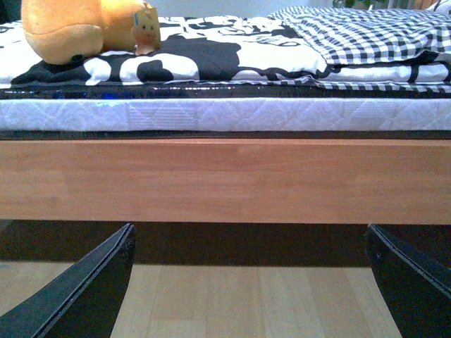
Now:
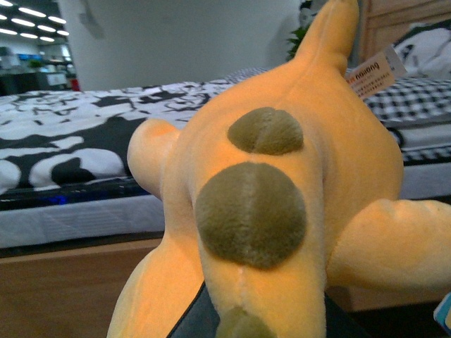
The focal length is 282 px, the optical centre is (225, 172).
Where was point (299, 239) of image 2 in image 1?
moved
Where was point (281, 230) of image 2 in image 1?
moved
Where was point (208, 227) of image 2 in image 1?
moved
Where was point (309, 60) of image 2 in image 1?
out of view
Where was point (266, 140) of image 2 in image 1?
moved
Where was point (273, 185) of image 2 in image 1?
moved
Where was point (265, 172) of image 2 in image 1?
moved
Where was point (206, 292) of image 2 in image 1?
on the gripper
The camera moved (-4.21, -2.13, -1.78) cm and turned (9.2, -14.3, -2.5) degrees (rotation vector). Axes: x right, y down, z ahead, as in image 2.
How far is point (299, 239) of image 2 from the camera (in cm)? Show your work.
Match in image 1: it moved, so can't triangulate
Estimated depth ≈ 6.0 cm
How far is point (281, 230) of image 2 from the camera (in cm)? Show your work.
Match in image 1: it moved, so can't triangulate
Estimated depth ≈ 5.9 cm
